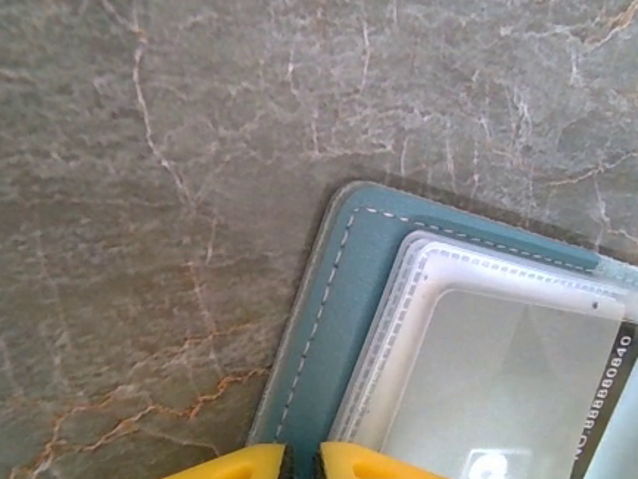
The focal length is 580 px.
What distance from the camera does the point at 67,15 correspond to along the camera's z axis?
0.063 metres

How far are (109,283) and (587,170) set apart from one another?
0.084m

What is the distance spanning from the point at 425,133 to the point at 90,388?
0.198ft

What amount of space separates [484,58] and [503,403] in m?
0.057

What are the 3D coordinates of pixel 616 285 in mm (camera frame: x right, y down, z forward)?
(56, 9, 111)

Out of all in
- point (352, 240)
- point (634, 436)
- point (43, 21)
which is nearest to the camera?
point (43, 21)

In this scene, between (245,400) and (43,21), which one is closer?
(43,21)

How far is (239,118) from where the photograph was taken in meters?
0.075

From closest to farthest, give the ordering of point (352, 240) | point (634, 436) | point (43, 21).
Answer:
point (43, 21)
point (352, 240)
point (634, 436)

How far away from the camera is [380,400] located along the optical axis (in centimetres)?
9.0

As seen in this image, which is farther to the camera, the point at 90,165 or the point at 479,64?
the point at 479,64

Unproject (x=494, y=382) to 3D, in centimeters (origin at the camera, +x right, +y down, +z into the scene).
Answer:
(3.0, 2.4, 9.9)

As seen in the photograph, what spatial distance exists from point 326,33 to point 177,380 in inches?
2.06

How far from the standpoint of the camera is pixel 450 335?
9.2 cm

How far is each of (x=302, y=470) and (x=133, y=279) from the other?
0.042 m

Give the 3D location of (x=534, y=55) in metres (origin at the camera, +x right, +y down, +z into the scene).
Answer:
(0.034, -0.029, 0.093)

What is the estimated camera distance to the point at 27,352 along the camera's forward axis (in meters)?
0.072

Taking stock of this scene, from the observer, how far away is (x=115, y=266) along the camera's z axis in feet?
0.241

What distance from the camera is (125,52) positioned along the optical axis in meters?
0.066

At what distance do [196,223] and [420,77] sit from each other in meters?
0.038

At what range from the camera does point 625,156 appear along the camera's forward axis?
0.110 metres

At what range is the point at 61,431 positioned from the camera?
0.252 ft

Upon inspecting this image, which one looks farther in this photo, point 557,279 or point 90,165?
point 557,279
